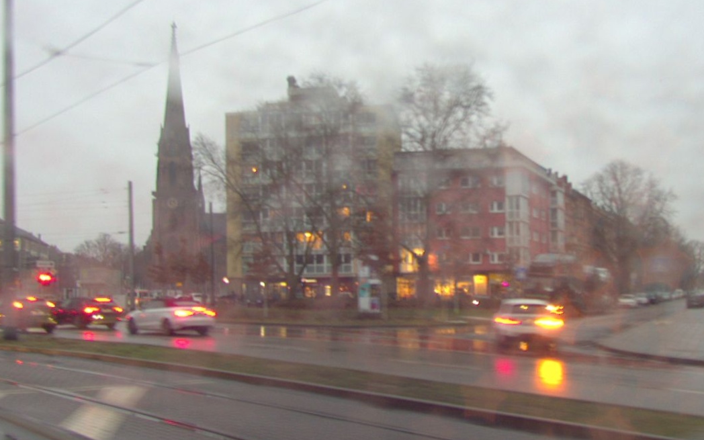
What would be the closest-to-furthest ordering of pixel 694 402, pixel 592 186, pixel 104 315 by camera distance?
1. pixel 694 402
2. pixel 104 315
3. pixel 592 186

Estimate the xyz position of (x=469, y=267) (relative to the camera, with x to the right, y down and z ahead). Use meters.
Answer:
(7.83, 3.07, 44.17)

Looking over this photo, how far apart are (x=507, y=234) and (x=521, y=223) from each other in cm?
193

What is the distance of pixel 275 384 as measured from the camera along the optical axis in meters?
10.4

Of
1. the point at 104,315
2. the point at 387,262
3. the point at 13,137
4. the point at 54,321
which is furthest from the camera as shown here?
the point at 387,262

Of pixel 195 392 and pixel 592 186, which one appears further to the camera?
pixel 592 186

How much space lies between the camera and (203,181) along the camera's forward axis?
203 feet

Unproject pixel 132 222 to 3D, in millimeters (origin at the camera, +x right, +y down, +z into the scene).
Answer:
(-17377, 264, 53898)

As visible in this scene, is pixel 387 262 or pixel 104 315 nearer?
pixel 104 315

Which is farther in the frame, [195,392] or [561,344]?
[561,344]

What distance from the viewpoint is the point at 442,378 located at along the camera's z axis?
1181cm

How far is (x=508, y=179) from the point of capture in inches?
3016

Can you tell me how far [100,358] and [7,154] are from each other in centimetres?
945

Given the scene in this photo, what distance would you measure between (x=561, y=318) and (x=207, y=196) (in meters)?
47.3

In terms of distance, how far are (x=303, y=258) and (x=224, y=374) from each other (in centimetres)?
6718

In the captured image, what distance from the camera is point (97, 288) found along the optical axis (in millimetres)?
69869

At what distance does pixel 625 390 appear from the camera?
10209mm

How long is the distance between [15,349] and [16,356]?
3.13 feet

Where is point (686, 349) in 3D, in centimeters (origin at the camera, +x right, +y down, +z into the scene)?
(960, 360, 1865)

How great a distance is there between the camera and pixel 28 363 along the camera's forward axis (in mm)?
15366

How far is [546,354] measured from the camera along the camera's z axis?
18.1 m

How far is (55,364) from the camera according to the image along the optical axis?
1505 centimetres

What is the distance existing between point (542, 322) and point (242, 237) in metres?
49.9
